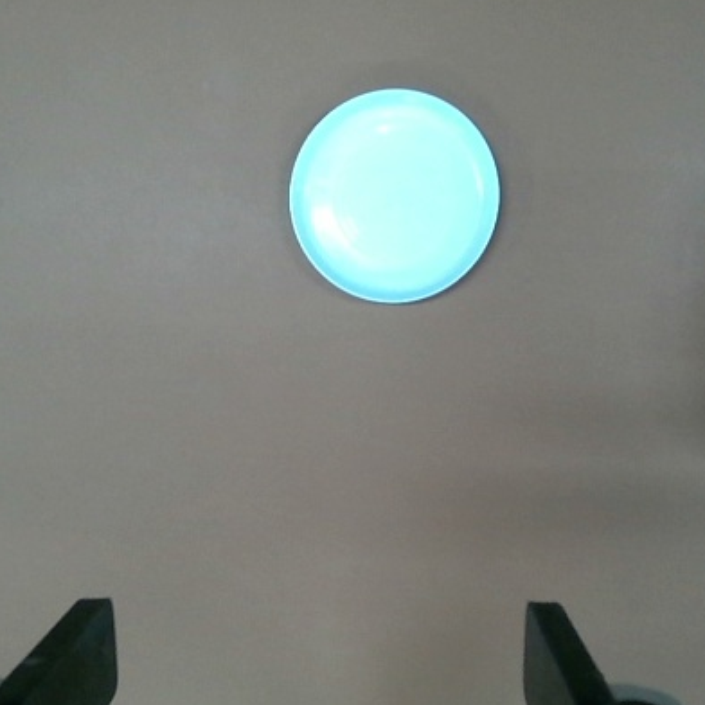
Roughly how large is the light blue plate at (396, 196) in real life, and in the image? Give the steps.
Physical span ≈ 18.6 cm
Edge pixels: (394, 90), (394, 303)
Span in the image = 303 - 90 = 213 px
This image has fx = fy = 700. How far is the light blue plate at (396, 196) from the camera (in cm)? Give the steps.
Distance = focal length · physical span / span in the image = 700 · 18.6 / 213 = 61.1 cm
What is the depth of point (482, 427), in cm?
65.5
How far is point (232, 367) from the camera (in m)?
0.67
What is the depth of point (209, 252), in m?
0.65
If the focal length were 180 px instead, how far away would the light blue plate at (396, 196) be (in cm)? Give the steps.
Distance = focal length · physical span / span in the image = 180 · 18.6 / 213 = 15.7 cm
